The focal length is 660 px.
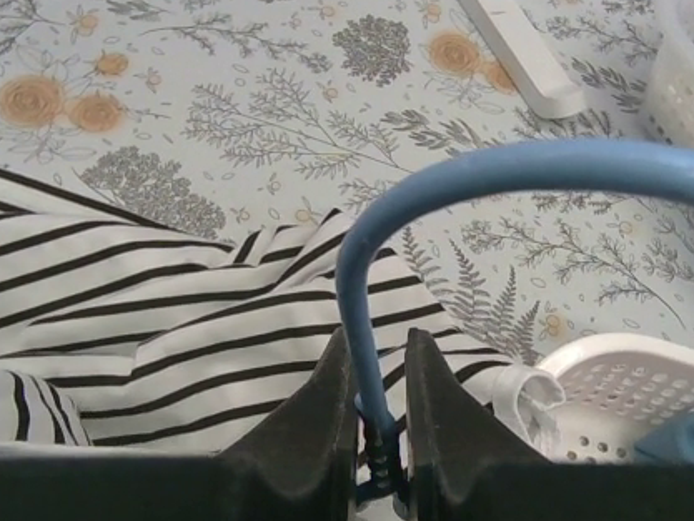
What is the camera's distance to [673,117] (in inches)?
16.69

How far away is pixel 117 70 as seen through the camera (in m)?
0.44

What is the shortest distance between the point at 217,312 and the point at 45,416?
93 millimetres

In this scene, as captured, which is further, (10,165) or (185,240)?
(10,165)

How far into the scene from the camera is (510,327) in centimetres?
40.3

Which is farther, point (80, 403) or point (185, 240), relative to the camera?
point (185, 240)

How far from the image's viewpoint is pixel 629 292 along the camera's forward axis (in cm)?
42.2

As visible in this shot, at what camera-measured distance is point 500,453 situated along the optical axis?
0.08m

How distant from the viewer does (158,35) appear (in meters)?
0.46

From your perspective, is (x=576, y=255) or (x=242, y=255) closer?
(x=242, y=255)

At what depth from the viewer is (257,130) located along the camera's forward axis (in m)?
0.44

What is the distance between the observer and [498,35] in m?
0.47

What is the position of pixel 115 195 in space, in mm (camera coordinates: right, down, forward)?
(-140, -40, 408)

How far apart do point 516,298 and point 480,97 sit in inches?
6.07

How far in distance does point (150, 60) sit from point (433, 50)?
19.9cm

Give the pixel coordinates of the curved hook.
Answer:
[611,168]

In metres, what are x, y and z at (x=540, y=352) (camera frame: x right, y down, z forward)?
(0.120, 0.057, 0.399)

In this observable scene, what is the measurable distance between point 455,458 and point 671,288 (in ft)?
1.34
